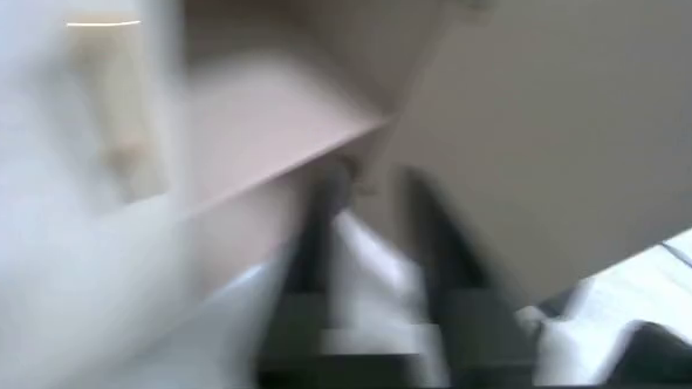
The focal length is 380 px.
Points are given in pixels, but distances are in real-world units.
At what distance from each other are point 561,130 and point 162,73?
1.241 ft

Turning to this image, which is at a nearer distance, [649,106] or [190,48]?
[649,106]

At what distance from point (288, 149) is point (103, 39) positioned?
0.757 feet

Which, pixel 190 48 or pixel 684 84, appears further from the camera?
pixel 190 48

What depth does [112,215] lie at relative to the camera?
0.313m

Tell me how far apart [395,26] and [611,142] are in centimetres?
27.5

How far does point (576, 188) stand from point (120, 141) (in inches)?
17.53

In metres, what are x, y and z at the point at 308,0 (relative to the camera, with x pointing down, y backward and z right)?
(-0.289, -0.562, -0.056)

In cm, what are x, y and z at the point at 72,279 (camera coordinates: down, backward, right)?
(7.8, -34.3, -25.2)

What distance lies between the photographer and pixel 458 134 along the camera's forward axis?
47.6cm

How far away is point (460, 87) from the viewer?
1.450 feet

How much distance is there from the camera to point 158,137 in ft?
0.933

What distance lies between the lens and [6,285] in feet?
0.945

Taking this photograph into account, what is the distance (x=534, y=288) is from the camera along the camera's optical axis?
548 millimetres

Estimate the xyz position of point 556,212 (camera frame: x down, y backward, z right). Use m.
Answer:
(0.022, -0.454, 0.252)

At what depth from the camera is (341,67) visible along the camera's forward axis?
546 millimetres

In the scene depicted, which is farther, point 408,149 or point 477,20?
point 408,149

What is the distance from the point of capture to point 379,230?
0.698 metres

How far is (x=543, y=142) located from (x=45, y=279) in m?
0.499

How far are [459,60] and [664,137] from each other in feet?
0.685

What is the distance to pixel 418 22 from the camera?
17.49 inches
